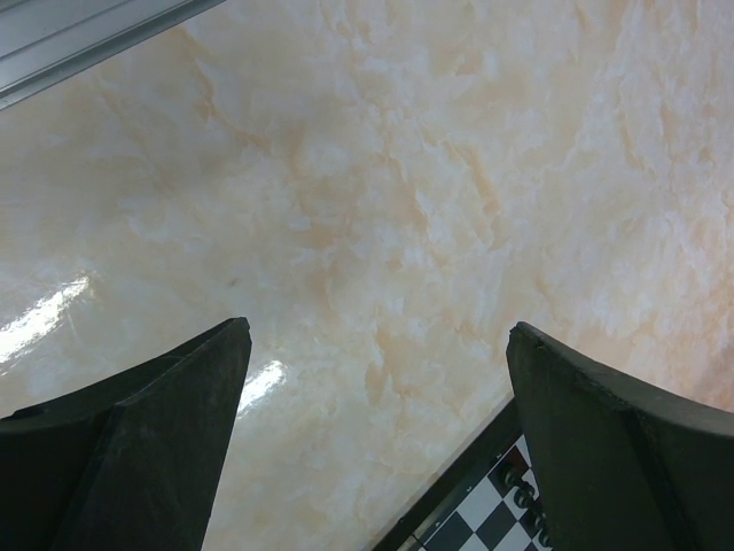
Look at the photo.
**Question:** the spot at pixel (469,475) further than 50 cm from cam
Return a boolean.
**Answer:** False

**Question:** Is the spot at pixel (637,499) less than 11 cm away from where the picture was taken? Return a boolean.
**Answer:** True

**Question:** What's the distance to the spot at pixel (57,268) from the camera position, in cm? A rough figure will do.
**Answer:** From where the picture was taken, the spot at pixel (57,268) is about 19 cm away.

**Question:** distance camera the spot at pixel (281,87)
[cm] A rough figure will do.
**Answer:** The spot at pixel (281,87) sits 21 cm from the camera.

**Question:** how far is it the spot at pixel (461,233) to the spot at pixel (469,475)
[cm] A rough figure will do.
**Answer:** Going straight from the spot at pixel (461,233) to the spot at pixel (469,475) covers 17 cm.

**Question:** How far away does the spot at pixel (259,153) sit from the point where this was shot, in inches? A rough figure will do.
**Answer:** From where the picture was taken, the spot at pixel (259,153) is about 8 in away.

